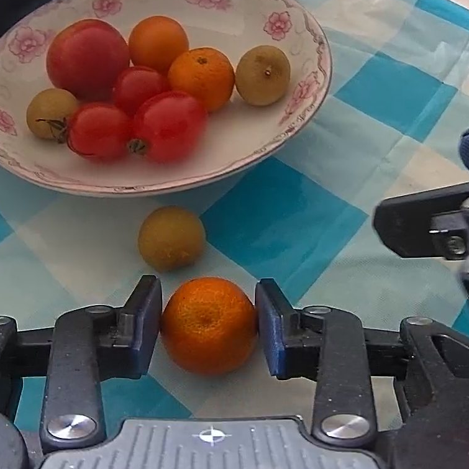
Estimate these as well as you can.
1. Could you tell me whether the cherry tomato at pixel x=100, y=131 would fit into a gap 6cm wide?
yes
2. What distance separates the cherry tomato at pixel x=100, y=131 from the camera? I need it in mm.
195mm
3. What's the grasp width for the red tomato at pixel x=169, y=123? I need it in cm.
2.9cm
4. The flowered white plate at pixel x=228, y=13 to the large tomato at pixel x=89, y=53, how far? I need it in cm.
9.7cm
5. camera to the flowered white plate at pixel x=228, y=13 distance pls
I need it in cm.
27.0cm
